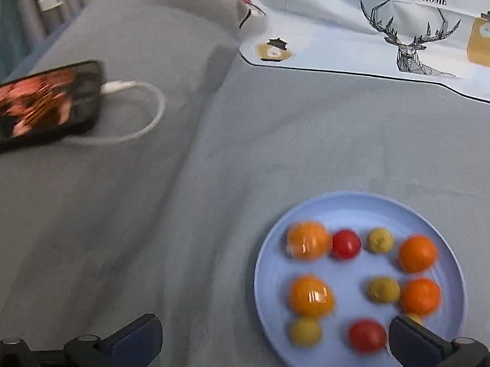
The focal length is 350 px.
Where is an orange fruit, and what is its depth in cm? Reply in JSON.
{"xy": [417, 255], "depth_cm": 29.8}
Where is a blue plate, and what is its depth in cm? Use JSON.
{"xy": [330, 365], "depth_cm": 26.6}
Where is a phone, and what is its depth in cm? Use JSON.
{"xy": [49, 105], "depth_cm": 19.1}
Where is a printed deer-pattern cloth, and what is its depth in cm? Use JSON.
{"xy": [338, 8], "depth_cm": 49.7}
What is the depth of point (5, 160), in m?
0.174
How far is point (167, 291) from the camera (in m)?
0.297
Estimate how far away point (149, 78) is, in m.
0.262
